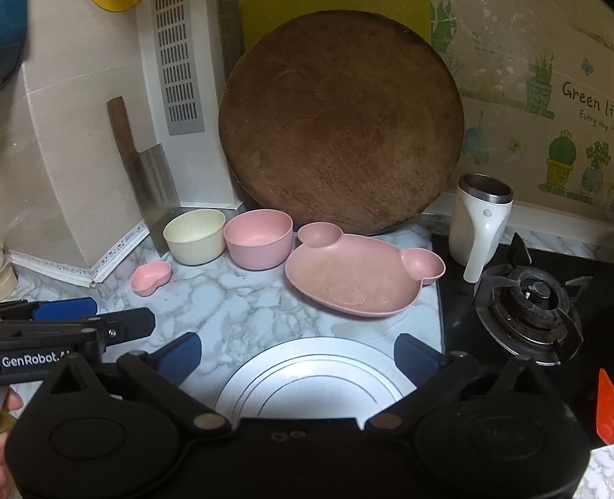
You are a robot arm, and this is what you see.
Seen from the camera, the bear-shaped pink plate located at <358, 273> lies at a depth of 45.3 cm.
Looking at the white plate located at <314, 378> and the spot at <330, 204>, what sits nearer the lens is the white plate located at <314, 378>.
The distance between the lens and the spot at <268, 155> is 46.4 cm.
With the spot at <255, 286> set to zero depth, the spot at <352, 219> sits at 7.3 cm.
The distance separating the bear-shaped pink plate located at <358, 273> and the white plate located at <314, 378> is roughly 19.7 cm.
The z-distance from the camera to the spot at <317, 296> is 41.2 cm.
From the viewpoint of this photo, the spot at <328, 255> is 48.6 cm away.
The z-distance from the camera to the spot at <415, 198> is 47.6 cm.
